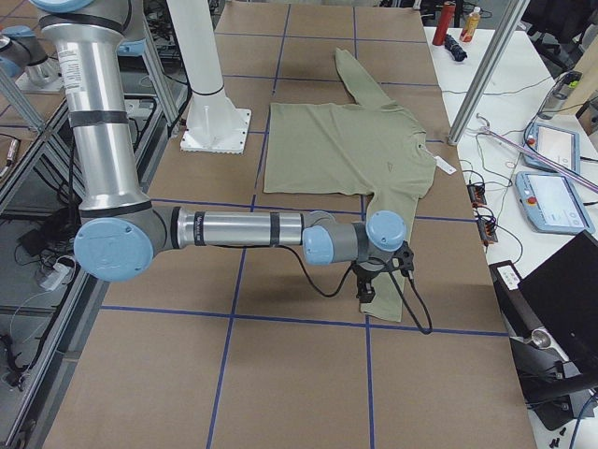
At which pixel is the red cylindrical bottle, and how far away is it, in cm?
(444, 22), 197.1 cm
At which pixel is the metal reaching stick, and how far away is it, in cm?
(501, 140), 160.5 cm
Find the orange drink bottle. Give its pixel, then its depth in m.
(471, 24), 2.042 m
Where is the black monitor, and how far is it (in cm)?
(554, 307), 90.2 cm
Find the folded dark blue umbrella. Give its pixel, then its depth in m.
(450, 43), 2.044 m
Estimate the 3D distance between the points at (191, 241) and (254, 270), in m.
0.39
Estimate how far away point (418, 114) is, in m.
1.56
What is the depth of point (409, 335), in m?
0.99
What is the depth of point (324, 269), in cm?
110.7
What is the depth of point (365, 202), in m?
1.26
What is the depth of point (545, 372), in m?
0.99
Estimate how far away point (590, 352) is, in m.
0.85
